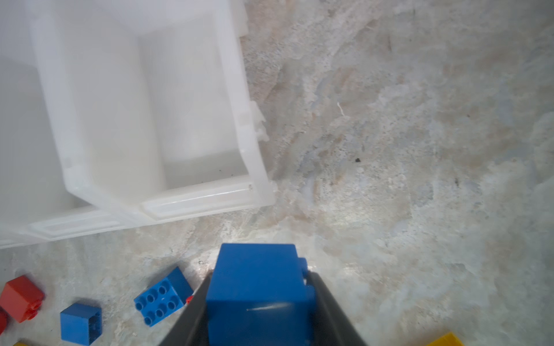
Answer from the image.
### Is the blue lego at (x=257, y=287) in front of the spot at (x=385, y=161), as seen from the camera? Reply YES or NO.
YES

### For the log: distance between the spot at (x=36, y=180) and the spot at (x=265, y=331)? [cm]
~24.4cm

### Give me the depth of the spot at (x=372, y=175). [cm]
~17.0cm

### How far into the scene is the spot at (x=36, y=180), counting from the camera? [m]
~0.181m

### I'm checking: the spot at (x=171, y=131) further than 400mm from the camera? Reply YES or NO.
NO

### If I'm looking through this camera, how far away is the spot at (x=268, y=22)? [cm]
~17.5cm

